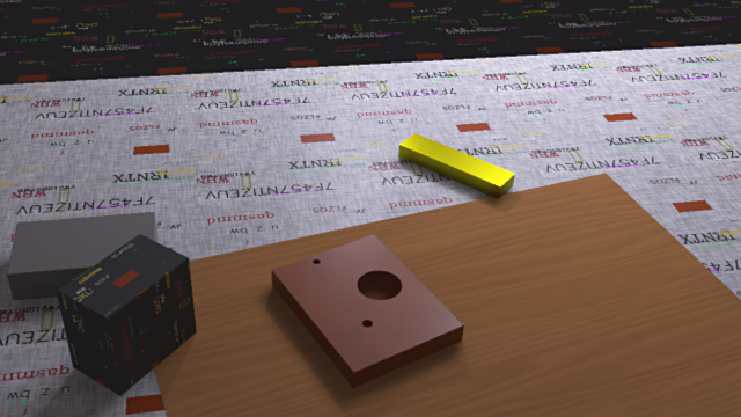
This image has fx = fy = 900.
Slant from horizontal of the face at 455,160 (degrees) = 1°
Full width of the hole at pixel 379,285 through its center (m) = 0.037 meters
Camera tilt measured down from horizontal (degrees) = 36°
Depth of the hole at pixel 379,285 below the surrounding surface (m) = 0.015 meters
